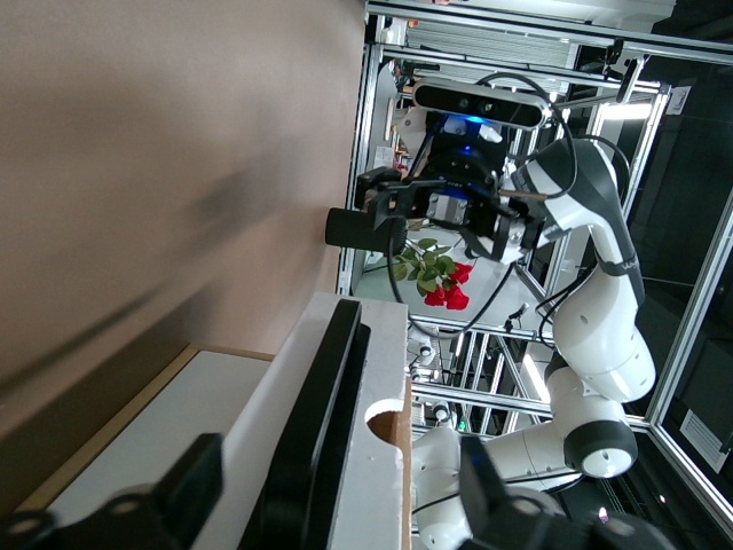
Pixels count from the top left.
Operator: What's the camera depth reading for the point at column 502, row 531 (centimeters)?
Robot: 9.7 cm
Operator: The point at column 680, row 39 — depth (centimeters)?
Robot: 120.5 cm
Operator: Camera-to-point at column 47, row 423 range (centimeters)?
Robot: 24.5 cm
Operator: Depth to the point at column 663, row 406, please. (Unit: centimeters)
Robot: 141.6 cm
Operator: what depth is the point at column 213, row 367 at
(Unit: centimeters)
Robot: 38.3 cm
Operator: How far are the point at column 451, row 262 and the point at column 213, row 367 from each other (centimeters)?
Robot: 79.9 cm
